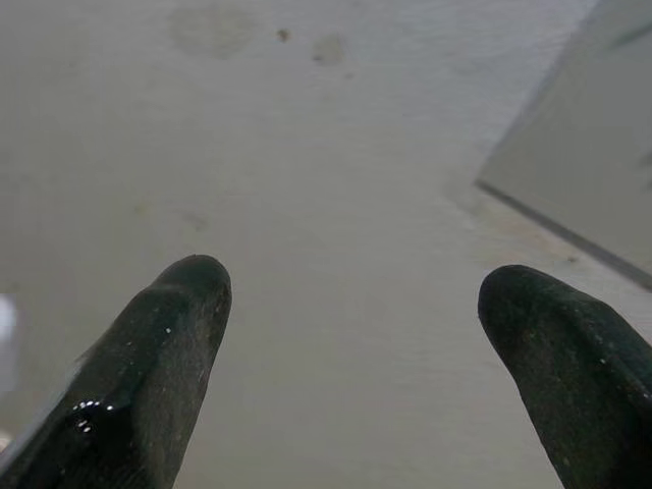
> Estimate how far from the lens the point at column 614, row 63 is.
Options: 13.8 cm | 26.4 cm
26.4 cm
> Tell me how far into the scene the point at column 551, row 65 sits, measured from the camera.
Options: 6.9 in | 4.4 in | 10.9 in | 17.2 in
10.9 in
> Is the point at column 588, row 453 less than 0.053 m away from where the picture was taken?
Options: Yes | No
No
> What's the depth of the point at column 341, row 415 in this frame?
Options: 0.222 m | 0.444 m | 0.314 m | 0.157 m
0.444 m
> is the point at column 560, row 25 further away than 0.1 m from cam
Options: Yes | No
Yes
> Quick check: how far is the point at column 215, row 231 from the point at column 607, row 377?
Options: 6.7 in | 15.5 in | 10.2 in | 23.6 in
15.5 in
